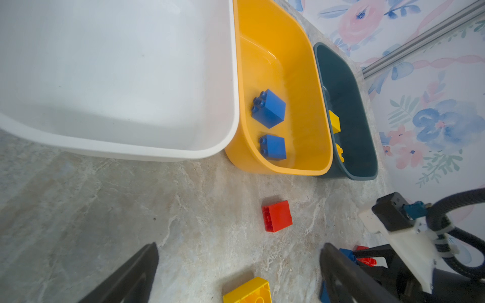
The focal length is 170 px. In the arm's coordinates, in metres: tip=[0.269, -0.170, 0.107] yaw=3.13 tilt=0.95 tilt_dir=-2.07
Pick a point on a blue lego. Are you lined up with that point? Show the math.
Blue lego: pixel (268, 108)
Spot straight below the gripper: (184, 238)
Gap right in the picture ≈ 0.091 m
Gap up in the picture ≈ 0.152 m
Picture right, in the arm's axes = (cos(yaw), sin(yaw)) = (cos(3.13), sin(3.13)) = (-1.000, 0.012)
Picture up, in the arm's axes = (-sin(yaw), cos(yaw)) = (-0.012, -1.000)
Move = gap right * picture right + gap up * picture up = 0.091 * (-1.000, 0.012) + 0.152 * (-0.012, -1.000) = (-0.093, -0.151) m
Target = tip + move = (0.269, -0.170) + (-0.093, -0.151) = (0.176, -0.321) m
Distance to move = sqrt((-0.093)^2 + (-0.151)^2) = 0.177 m
Lined up (within 0.02 m)? 0.177 >= 0.02, so no
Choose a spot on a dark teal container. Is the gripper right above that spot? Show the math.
Dark teal container: pixel (342, 98)
Spot straight below the gripper: (184, 238)
Gap right in the picture ≈ 0.330 m
Gap up in the picture ≈ 0.264 m
Picture right, in the arm's axes = (cos(yaw), sin(yaw)) = (cos(3.13), sin(3.13)) = (-1.000, 0.012)
Picture up, in the arm's axes = (-sin(yaw), cos(yaw)) = (-0.012, -1.000)
Move = gap right * picture right + gap up * picture up = 0.330 * (-1.000, 0.012) + 0.264 * (-0.012, -1.000) = (-0.333, -0.260) m
Target = tip + move = (0.269, -0.170) + (-0.333, -0.260) = (-0.064, -0.430) m
Distance to move = sqrt((-0.333)^2 + (-0.260)^2) = 0.422 m
Lined up (within 0.02 m)? 0.422 >= 0.02, so no
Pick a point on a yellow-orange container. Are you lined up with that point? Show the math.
Yellow-orange container: pixel (276, 65)
Spot straight below the gripper: (184, 238)
Gap right in the picture ≈ 0.146 m
Gap up in the picture ≈ 0.277 m
Picture right, in the arm's axes = (cos(yaw), sin(yaw)) = (cos(3.13), sin(3.13)) = (-1.000, 0.012)
Picture up, in the arm's axes = (-sin(yaw), cos(yaw)) = (-0.012, -1.000)
Move = gap right * picture right + gap up * picture up = 0.146 * (-1.000, 0.012) + 0.277 * (-0.012, -1.000) = (-0.149, -0.275) m
Target = tip + move = (0.269, -0.170) + (-0.149, -0.275) = (0.120, -0.445) m
Distance to move = sqrt((-0.149)^2 + (-0.275)^2) = 0.313 m
Lined up (within 0.02 m)? 0.313 >= 0.02, so no
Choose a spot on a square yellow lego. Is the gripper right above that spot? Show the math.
Square yellow lego: pixel (336, 118)
Spot straight below the gripper: (184, 238)
Gap right in the picture ≈ 0.282 m
Gap up in the picture ≈ 0.198 m
Picture right, in the arm's axes = (cos(yaw), sin(yaw)) = (cos(3.13), sin(3.13)) = (-1.000, 0.012)
Picture up, in the arm's axes = (-sin(yaw), cos(yaw)) = (-0.012, -1.000)
Move = gap right * picture right + gap up * picture up = 0.282 * (-1.000, 0.012) + 0.198 * (-0.012, -1.000) = (-0.284, -0.195) m
Target = tip + move = (0.269, -0.170) + (-0.284, -0.195) = (-0.015, -0.365) m
Distance to move = sqrt((-0.284)^2 + (-0.195)^2) = 0.345 m
Lined up (within 0.02 m)? 0.345 >= 0.02, so no
